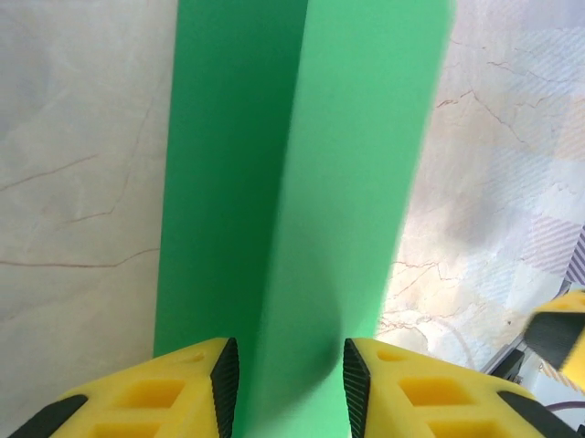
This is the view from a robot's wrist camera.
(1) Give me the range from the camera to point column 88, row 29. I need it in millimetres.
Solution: 62 mm
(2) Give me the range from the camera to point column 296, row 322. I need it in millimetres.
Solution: 105 mm
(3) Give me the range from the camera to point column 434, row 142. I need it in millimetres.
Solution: 150 mm
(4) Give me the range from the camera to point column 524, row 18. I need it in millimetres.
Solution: 169 mm
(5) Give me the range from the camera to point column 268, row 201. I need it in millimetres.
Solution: 88 mm
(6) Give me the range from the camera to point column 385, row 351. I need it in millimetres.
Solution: 79 mm
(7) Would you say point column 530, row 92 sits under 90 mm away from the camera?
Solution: no
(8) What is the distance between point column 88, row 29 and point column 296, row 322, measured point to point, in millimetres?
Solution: 85 mm
